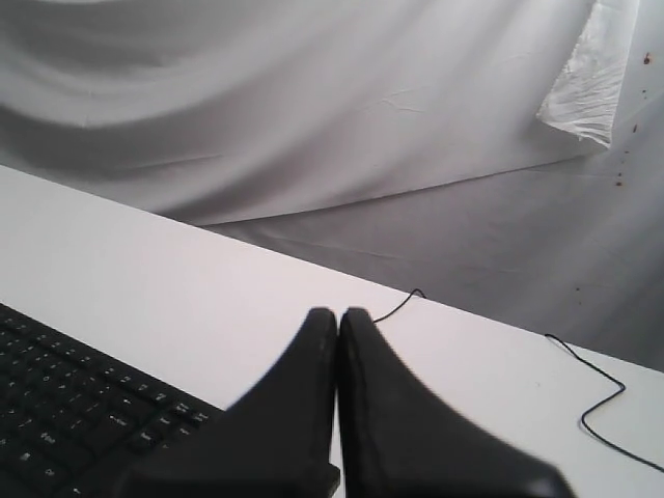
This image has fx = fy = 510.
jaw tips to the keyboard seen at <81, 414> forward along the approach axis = 8 inches
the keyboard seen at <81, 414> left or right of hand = Left
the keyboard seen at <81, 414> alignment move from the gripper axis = Left: 7 inches, down: 8 inches
